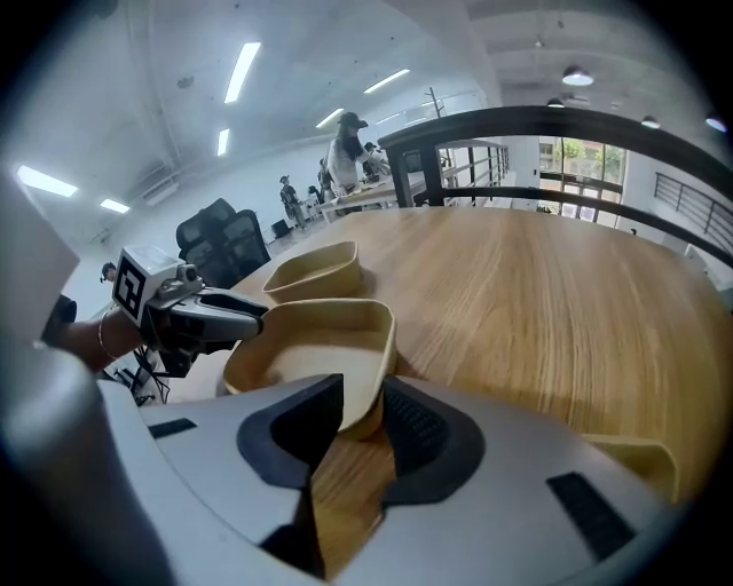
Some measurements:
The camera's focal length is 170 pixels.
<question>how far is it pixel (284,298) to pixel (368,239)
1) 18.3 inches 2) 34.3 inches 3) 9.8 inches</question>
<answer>3) 9.8 inches</answer>
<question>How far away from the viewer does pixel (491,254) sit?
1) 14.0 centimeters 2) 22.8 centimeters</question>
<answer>2) 22.8 centimeters</answer>
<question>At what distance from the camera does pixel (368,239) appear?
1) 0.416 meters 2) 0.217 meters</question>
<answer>1) 0.416 meters</answer>
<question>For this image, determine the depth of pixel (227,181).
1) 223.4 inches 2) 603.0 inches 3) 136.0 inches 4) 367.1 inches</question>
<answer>3) 136.0 inches</answer>
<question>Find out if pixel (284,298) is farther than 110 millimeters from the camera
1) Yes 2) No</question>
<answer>1) Yes</answer>
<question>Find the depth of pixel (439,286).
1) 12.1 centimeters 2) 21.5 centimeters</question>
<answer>2) 21.5 centimeters</answer>
